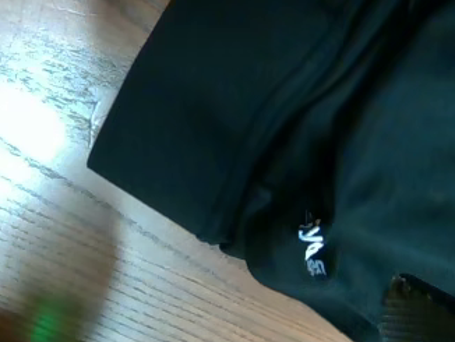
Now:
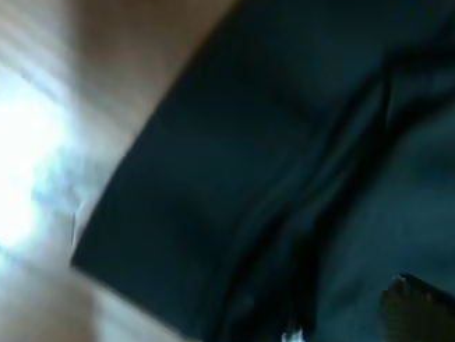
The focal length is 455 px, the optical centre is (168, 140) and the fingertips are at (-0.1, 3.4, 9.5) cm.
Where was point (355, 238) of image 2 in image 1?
[373, 131]
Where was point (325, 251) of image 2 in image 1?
[343, 149]
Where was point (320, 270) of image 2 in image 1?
[337, 166]
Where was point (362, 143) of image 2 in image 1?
[383, 32]
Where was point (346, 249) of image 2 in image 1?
[364, 142]
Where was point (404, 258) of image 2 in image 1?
[423, 155]
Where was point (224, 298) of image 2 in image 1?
[240, 196]
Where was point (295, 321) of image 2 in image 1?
[311, 214]
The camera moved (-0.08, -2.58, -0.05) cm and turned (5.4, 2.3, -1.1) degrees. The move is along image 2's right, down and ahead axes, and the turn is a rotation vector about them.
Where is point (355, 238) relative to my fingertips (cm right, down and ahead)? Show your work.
In image 1: (373, 131)
Lens distortion: small
Corrected for the turn = (373, 131) rotated by (-5.4, -2.3, 1.1) degrees = (352, 177)
Disparity in y = 177 - 238 = -61 px
Pixels from centre = 177 - 140 = 37 px
Depth = (focal length * move down - pixels from centre * move ahead) / disparity = (455 * (-2.58) - 37 * (-0.05)) / (-61) = (-1173.9 - (-1.85)) / (-61) = -1172.05 / (-61) = 19.2 cm
Right of the camera = (x - centre x) * depth / focal length = (355 - 168) * 19.2 / 455 = 7.9 cm
Down from the camera = (y - centre y) * depth / focal length = (238 - 140) * 19.2 / 455 = 4.1 cm
Offset = (right, down, depth) - fingertips = (7.9, 4.1, 19.2) - (-0.1, 3.4, 9.5) = (8.0, 0.7, 9.7) cm
Between the fingers? no
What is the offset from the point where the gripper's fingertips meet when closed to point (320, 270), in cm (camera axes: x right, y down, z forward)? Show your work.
In image 1: (337, 166)
Lens distortion: small
Corrected for the turn = (337, 166) rotated by (-5.4, -2.3, 1.1) degrees = (317, 212)
Disparity in y = 212 - 270 = -58 px
Pixels from centre = 212 - 140 = 72 px
Depth = (focal length * move down - pixels from centre * move ahead) / disparity = (455 * (-2.58) - 72 * (-0.05)) / (-58) = (-1173.9 - (-3.6)) / (-58) = -1170.3 / (-58) = 20.2 cm
Right of the camera = (x - centre x) * depth / focal length = (320 - 168) * 20.2 / 455 = 6.7 cm
Down from the camera = (y - centre y) * depth / focal length = (270 - 140) * 20.2 / 455 = 5.8 cm
Offset = (right, down, depth) - fingertips = (6.7, 5.8, 20.2) - (-0.1, 3.4, 9.5) = (6.8, 2.4, 10.7) cm
Between the fingers? no
